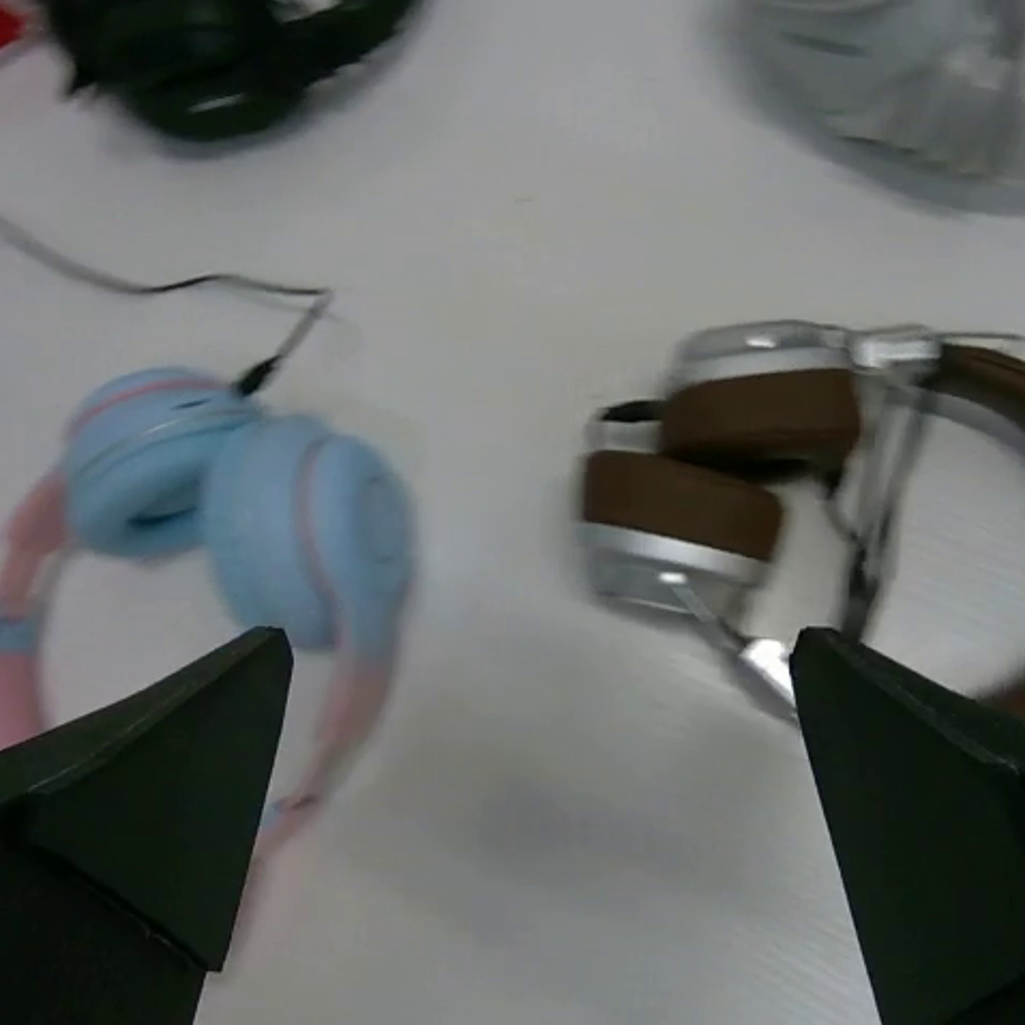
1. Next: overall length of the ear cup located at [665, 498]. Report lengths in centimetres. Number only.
6.5
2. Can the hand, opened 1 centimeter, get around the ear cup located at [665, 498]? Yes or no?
No
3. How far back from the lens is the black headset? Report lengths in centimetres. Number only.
37.7
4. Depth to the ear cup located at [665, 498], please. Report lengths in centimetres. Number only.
26.6
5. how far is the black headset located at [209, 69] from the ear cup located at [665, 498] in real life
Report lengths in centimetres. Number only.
29.6
